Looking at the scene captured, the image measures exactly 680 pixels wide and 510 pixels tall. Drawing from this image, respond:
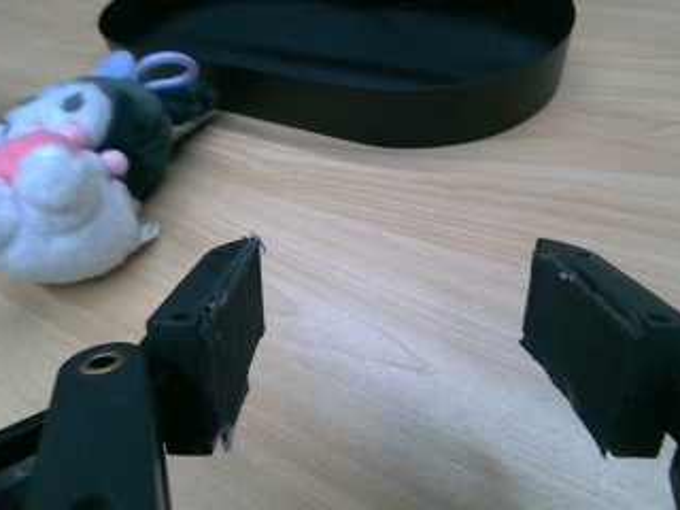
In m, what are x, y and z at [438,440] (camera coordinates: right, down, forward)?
(0.027, 0.051, 0.125)

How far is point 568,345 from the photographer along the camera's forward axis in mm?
82

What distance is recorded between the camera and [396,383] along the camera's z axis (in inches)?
5.44

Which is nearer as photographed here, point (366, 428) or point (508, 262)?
point (366, 428)

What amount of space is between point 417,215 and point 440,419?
3.28 inches

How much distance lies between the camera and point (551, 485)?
0.375ft

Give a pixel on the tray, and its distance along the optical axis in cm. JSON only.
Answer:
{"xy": [383, 107], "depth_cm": 20.1}

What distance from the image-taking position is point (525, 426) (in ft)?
0.409

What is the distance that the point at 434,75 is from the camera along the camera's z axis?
25.1 centimetres

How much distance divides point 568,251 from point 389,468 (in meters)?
0.074

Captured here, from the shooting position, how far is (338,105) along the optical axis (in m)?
0.211

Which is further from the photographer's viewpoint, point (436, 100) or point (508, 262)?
point (436, 100)

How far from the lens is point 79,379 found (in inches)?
2.42

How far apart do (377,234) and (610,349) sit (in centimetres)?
11.6

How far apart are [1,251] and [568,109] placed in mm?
241

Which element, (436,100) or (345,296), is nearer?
(345,296)

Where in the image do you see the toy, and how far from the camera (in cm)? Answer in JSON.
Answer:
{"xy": [66, 171], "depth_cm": 14.9}

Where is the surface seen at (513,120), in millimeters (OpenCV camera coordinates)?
(80, -62, 210)

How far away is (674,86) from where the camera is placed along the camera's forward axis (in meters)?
0.221
